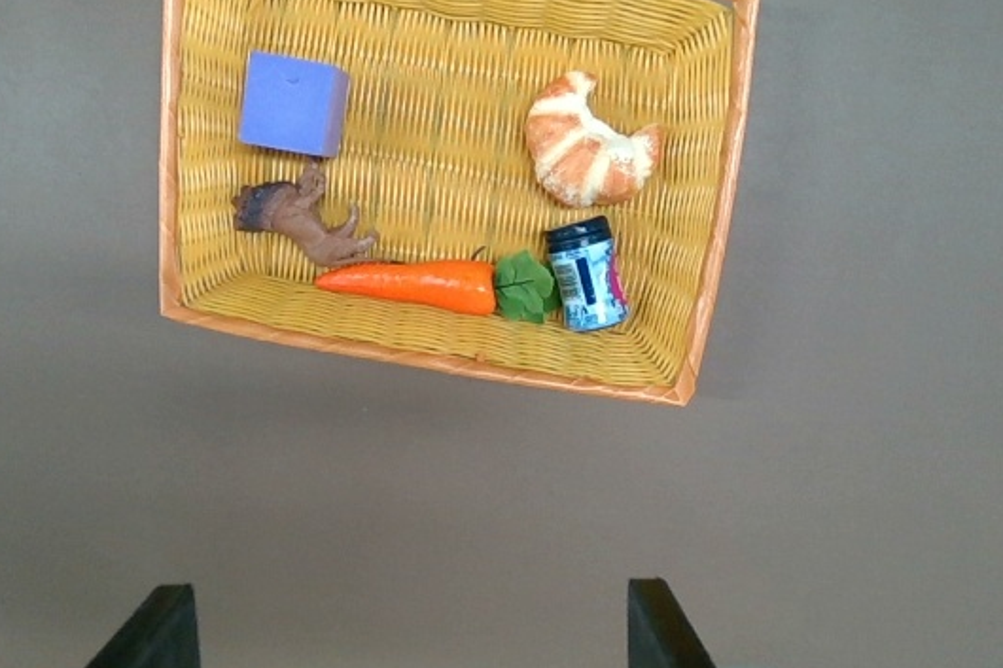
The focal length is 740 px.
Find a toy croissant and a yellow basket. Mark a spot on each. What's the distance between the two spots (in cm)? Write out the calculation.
Toy croissant: pixel (587, 165), depth ≈ 51.3 cm
Yellow basket: pixel (449, 33), depth ≈ 54.4 cm
Offset across the image ≈ 14.4 cm
Depth offset = 54.4 - 51.3 = 3.1 cm
Straight-line distance = sqrt(offset across the image^2 + depth offset^2) = sqrt(14.4^2 + 3.1^2) = 14.7 cm
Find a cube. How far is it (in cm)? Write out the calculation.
Location: (294, 105)
Edge pixels: (244, 96), (343, 113)
Size in the image = sqrt((343 - 244)^2 + (113 - 96)^2) = 100 px
Real size ≈ 6.8 cm
Depth = focal length * real size / size in the image = 740 * 6.8 / 100 = 50.3 cm
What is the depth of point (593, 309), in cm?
52.3
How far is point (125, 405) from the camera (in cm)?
62.1
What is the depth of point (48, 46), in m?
0.572
